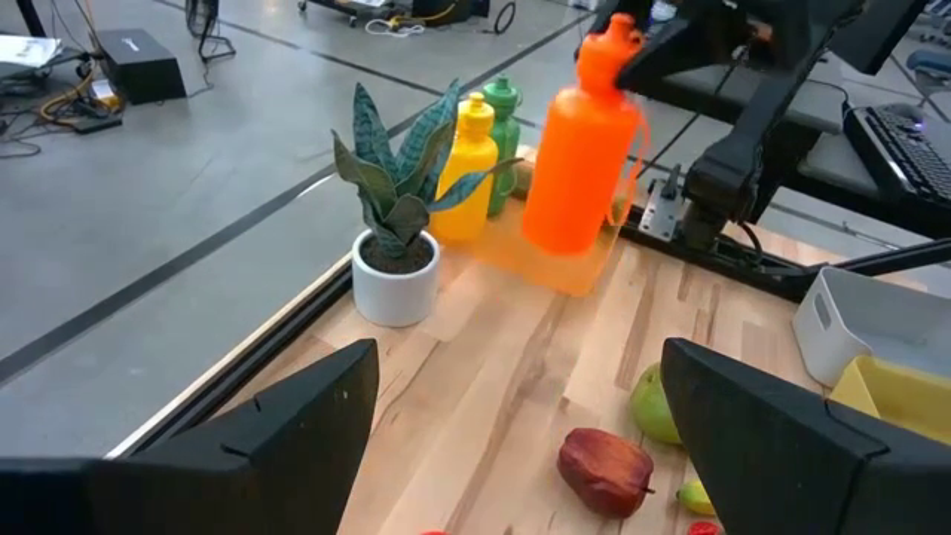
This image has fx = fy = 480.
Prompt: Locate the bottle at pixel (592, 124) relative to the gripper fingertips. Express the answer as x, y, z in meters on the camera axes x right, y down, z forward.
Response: (0.073, -0.129, 0.246)

